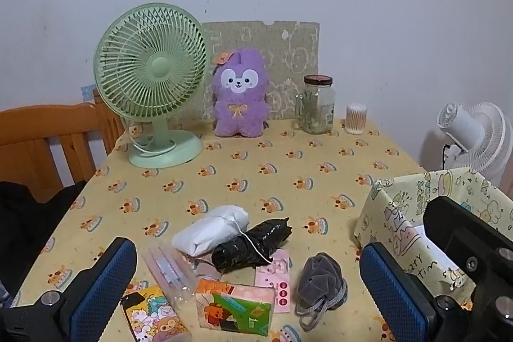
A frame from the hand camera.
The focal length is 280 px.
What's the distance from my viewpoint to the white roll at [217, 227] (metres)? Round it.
0.32
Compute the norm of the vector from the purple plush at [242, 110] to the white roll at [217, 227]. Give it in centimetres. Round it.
39
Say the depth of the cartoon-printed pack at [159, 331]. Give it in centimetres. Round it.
22
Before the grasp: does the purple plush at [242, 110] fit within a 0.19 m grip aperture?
yes
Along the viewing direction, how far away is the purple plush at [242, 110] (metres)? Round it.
0.65
